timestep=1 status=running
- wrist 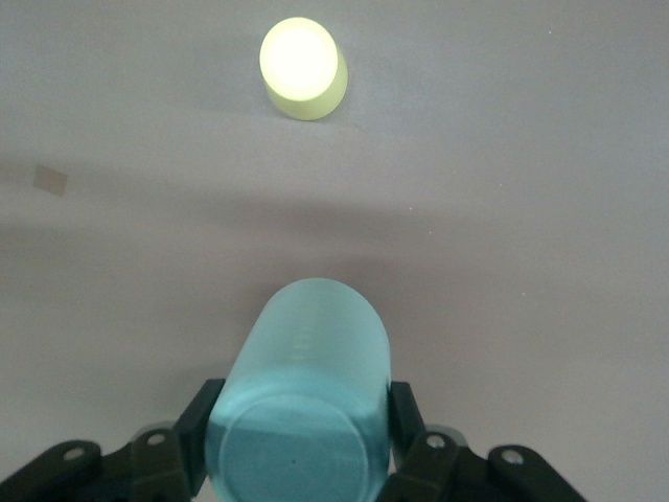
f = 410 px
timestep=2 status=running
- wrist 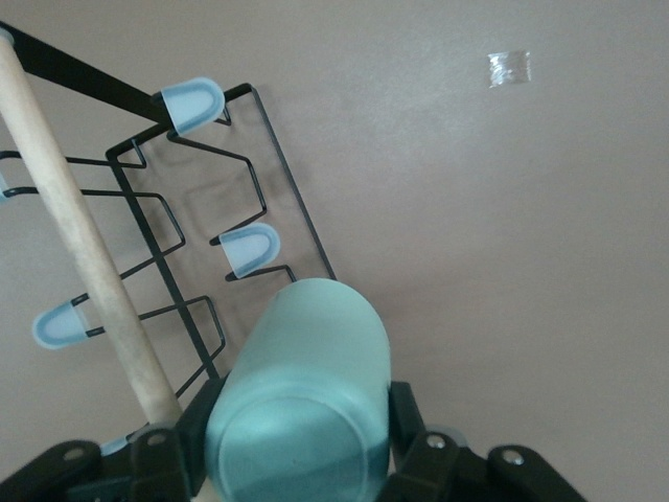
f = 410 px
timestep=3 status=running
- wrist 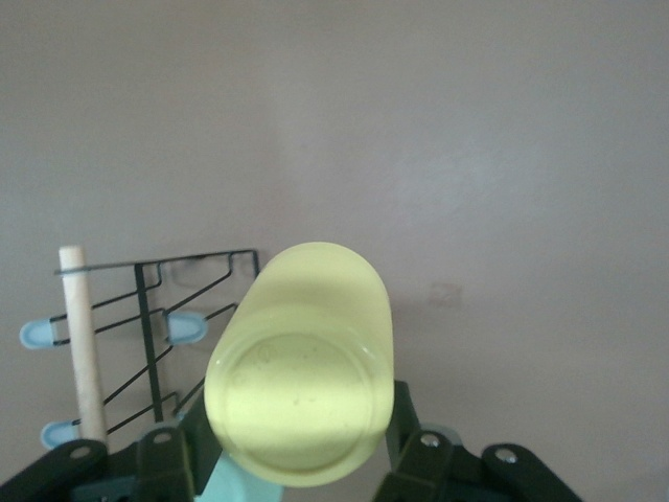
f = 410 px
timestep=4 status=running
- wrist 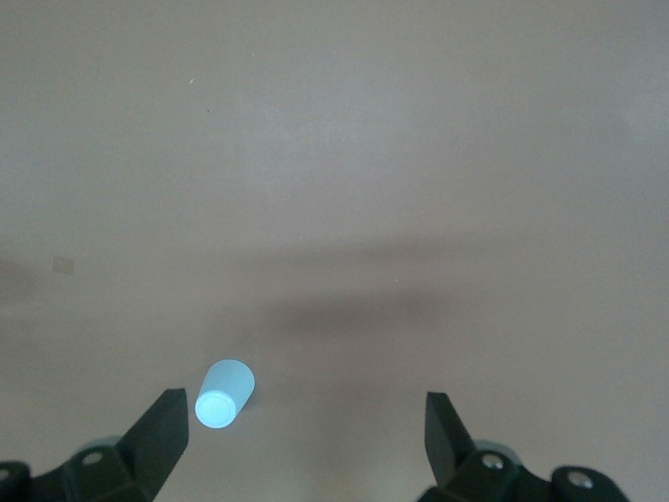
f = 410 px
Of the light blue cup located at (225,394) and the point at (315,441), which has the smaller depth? the light blue cup located at (225,394)
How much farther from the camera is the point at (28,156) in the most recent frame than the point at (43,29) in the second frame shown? 243 mm
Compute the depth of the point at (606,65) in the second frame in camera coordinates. 293 mm
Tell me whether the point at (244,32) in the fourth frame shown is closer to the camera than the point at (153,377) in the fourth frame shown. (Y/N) Y
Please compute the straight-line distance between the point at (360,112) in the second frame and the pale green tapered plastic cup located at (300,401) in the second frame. 249 mm
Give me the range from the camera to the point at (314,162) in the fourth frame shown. 570 mm
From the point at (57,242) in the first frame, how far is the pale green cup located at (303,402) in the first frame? 407 mm
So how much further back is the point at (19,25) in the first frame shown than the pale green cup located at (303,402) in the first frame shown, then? 242 mm
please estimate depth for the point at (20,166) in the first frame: 388 mm
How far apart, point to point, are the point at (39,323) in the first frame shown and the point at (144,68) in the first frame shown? 292 mm
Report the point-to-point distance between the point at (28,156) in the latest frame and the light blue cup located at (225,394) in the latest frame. 433 mm
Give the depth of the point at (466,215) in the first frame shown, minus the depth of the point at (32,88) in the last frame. -146 mm
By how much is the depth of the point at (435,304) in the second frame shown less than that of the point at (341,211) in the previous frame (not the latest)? 75 mm
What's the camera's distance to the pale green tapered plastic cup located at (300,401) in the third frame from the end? 114 mm
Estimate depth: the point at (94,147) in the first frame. 384 mm
